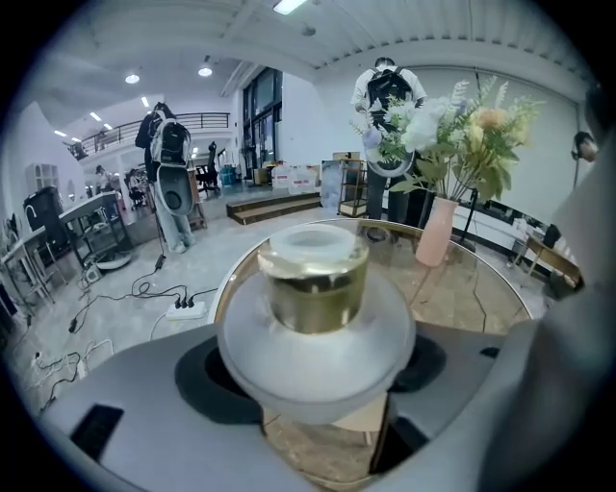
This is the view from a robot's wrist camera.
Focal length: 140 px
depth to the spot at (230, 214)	2.0 m.
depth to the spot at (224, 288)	0.2 m.
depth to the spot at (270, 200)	2.2 m.
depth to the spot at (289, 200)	2.4 m.
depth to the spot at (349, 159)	1.7 m.
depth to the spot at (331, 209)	2.4 m.
